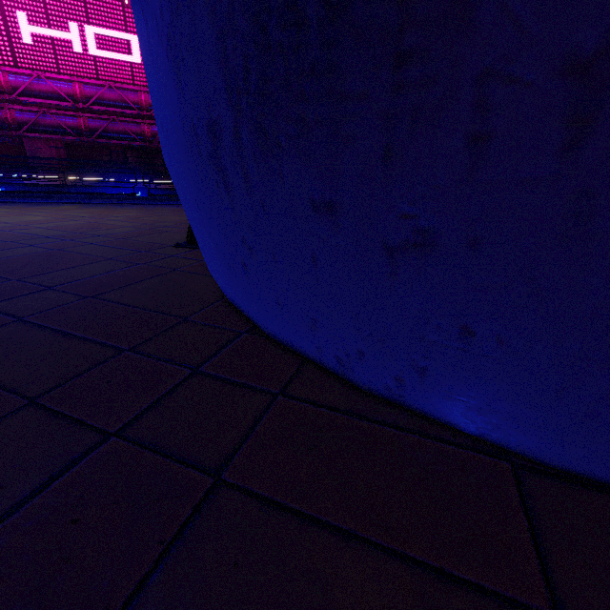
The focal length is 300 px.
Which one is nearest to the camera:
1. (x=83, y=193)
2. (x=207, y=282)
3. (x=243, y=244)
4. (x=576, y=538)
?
(x=576, y=538)

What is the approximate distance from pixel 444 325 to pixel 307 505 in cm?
66

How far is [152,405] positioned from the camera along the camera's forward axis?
1.24 m

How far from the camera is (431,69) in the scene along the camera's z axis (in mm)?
621

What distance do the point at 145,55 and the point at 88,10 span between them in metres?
38.1

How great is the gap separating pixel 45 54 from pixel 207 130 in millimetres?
38436

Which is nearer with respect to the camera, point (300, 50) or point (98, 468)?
point (300, 50)

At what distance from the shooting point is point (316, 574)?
0.73m

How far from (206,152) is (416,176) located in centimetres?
89

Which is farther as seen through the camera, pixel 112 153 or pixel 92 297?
pixel 112 153

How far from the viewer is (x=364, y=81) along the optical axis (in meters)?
0.70

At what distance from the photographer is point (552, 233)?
639 millimetres

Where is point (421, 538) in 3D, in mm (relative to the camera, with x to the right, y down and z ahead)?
(310, 622, 811)

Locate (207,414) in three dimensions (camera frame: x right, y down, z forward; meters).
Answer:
(-0.39, 0.43, 1.20)

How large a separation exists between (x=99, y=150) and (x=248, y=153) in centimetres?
3931

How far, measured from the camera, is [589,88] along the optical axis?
51 centimetres

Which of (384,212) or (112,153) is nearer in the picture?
(384,212)

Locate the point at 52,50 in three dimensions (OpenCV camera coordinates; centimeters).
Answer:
(-2131, -2147, 2578)

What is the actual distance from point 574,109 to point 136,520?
134 centimetres

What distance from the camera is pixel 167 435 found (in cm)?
110

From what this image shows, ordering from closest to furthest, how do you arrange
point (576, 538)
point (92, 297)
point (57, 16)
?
point (576, 538) → point (92, 297) → point (57, 16)

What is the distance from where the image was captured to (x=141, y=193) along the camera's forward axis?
22.6 meters

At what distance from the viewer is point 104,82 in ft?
87.7
